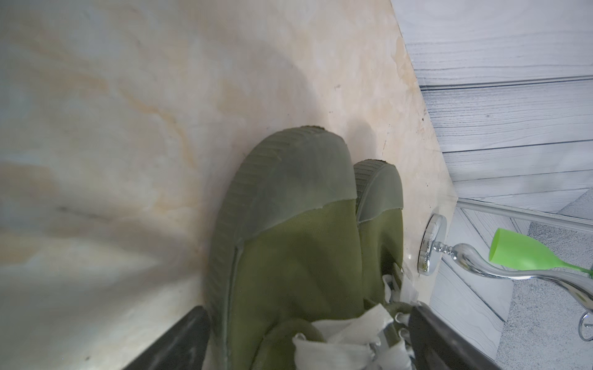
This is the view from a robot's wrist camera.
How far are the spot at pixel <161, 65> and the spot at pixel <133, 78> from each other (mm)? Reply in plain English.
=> 12 millimeters or so.
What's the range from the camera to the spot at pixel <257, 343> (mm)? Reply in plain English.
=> Estimated at 99 millimeters.
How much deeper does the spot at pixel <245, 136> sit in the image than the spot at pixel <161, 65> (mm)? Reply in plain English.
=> Estimated 32 millimeters.
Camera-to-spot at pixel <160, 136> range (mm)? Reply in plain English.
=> It's about 86 millimeters away.
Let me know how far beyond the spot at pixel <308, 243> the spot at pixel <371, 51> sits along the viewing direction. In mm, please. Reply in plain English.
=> It's 76 millimeters deeper.
